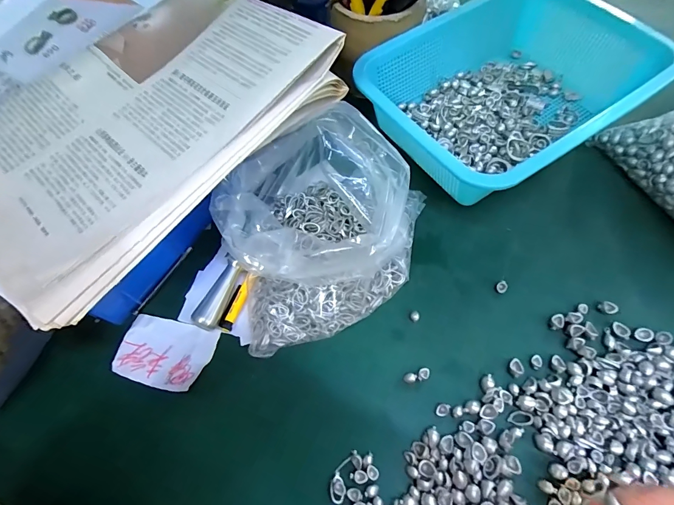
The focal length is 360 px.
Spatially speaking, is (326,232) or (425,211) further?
(425,211)

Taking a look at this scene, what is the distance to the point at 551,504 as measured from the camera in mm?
239

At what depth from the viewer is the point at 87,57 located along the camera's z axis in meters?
0.30

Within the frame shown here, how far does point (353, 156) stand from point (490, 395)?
0.683 ft

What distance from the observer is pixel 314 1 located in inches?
16.94

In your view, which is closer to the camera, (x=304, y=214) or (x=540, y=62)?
(x=304, y=214)

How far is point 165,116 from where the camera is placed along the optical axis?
10.76 inches

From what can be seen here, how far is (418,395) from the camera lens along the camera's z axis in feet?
0.91

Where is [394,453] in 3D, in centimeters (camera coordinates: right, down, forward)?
(4.1, 14.3, 25.8)

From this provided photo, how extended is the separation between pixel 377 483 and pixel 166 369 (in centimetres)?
18.3

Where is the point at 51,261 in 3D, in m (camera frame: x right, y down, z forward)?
(-0.181, 0.006, 0.231)

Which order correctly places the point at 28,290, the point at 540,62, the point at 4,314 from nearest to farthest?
the point at 28,290
the point at 4,314
the point at 540,62

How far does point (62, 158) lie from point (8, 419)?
0.687 ft

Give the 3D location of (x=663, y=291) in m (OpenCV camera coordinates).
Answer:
(0.275, 0.032, 0.306)

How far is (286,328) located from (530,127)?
326mm

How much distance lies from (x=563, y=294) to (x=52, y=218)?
15.34 inches

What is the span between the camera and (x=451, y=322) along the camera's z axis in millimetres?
303

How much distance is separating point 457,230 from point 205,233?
241mm

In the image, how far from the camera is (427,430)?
0.26 m

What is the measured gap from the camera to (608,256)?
1.055 ft

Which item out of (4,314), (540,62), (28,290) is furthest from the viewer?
(540,62)

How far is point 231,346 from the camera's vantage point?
303 mm

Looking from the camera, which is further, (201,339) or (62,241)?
(201,339)
